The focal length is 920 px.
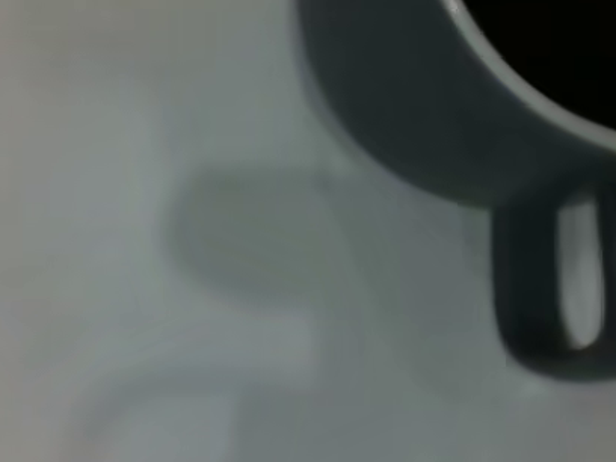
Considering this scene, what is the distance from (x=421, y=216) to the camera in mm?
237

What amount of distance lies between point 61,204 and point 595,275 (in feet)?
0.456

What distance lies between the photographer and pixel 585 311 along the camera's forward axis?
245 millimetres

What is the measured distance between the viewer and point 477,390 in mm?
241

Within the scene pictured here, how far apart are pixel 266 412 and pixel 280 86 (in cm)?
8.2

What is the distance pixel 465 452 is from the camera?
240mm

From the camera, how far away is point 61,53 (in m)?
0.222

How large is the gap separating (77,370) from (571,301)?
129 mm

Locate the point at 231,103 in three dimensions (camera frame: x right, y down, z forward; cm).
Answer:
(-1.9, -3.1, 22.9)

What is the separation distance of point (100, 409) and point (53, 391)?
0.47 inches

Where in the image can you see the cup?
[434, 109]

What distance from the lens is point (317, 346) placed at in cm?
23.3

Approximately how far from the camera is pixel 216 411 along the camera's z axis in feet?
0.753

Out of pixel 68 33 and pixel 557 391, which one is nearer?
pixel 68 33

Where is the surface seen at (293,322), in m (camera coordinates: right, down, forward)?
(-0.004, 0.023, 0.232)

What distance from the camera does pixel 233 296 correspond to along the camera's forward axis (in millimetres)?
230

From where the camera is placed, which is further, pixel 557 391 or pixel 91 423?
pixel 557 391
